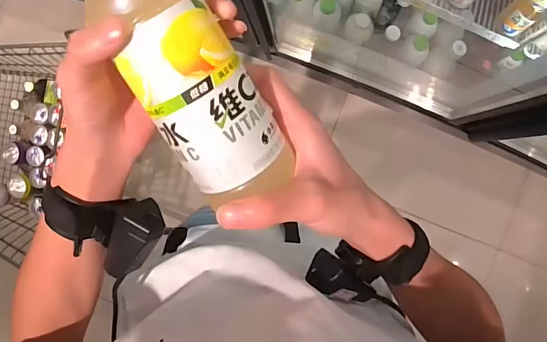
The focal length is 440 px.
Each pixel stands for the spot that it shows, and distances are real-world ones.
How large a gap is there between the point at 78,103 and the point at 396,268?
25.3 centimetres

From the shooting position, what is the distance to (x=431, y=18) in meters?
1.044

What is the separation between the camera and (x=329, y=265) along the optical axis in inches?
13.77

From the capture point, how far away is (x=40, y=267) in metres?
0.319

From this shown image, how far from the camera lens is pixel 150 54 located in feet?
0.729

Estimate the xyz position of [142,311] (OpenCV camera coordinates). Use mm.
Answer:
(-130, 148, 420)

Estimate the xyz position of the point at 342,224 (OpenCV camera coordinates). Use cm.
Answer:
(4.7, 3.6, 29.0)

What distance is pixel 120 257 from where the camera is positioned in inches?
12.64

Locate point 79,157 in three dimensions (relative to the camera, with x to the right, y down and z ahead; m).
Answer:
(-0.132, -0.008, 0.278)

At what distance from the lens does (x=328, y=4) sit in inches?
41.93

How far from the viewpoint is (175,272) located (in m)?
0.434

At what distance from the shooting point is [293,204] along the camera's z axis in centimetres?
25.7

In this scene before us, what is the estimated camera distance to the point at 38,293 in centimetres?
32.3

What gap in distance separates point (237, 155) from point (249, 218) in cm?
3.7
